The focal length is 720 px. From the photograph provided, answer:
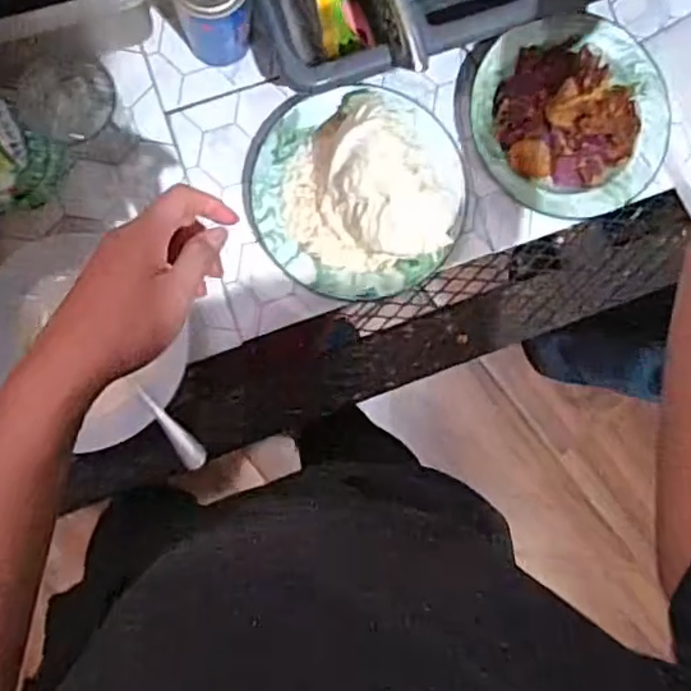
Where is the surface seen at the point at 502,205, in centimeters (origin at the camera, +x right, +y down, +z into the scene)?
(16.5, -14.9, 74.0)

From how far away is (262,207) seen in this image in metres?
0.70

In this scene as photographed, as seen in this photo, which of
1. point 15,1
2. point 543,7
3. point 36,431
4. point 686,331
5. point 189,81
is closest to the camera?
point 36,431

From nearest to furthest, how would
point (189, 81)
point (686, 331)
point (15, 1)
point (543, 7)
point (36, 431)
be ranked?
point (36, 431)
point (686, 331)
point (15, 1)
point (543, 7)
point (189, 81)

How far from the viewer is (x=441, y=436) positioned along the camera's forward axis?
1.56 m

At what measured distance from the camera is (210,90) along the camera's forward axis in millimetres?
707

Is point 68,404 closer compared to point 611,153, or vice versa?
point 68,404

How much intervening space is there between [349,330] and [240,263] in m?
0.13

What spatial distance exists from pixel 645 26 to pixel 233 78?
46.5 cm

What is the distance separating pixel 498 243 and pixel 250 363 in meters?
0.29

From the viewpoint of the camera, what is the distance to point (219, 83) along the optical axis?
0.71 meters

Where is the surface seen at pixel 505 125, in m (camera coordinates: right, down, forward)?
(0.167, -0.229, 0.718)

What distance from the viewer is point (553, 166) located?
0.73 meters

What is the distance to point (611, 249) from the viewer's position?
776 mm

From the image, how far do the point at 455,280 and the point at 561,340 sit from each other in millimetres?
708

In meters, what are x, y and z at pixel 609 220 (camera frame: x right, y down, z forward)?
(0.285, -0.137, 0.765)

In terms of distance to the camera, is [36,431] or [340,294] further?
[340,294]

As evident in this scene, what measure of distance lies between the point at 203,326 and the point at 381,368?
0.623 ft

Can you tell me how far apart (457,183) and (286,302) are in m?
0.21

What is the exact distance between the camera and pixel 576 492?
149.6 centimetres

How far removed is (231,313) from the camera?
0.73 metres

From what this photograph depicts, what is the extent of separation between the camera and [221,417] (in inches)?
29.41

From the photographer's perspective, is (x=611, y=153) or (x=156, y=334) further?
(x=611, y=153)
